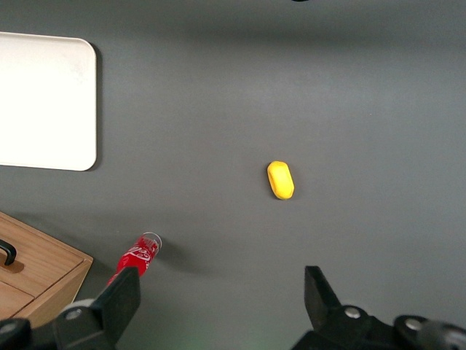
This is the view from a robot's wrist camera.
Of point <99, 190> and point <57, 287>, point <99, 190> is lower.
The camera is sixty centimetres above the work surface.
